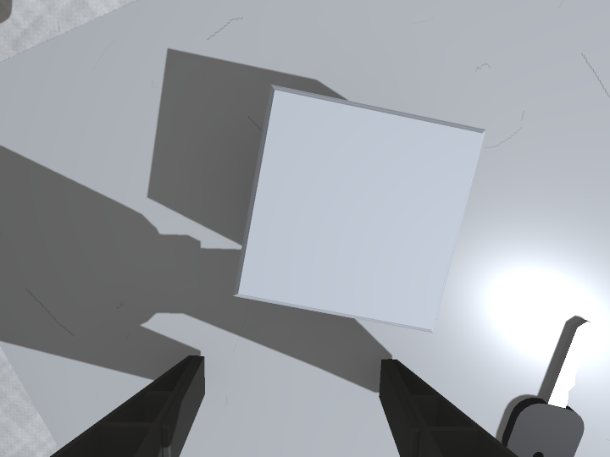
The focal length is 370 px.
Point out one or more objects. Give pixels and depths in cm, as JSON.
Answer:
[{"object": "key", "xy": [551, 413], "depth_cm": 13.2}, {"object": "cube", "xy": [355, 209], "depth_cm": 7.8}]

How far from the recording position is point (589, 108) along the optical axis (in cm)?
12.0

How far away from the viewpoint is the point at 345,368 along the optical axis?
132mm

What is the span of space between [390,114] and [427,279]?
1.41 inches

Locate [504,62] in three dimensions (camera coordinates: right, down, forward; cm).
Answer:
(6.3, -5.3, 11.8)

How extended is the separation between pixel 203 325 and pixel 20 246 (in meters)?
0.07

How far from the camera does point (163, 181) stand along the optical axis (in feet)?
0.40

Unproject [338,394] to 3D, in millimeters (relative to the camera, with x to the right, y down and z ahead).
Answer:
(12, 60, 134)

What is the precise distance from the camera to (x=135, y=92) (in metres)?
0.12

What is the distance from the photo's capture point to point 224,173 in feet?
0.40

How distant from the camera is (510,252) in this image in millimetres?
127

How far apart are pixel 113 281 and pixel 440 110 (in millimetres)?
123

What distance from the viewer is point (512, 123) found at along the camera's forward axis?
4.75 inches

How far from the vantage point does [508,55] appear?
0.12 m
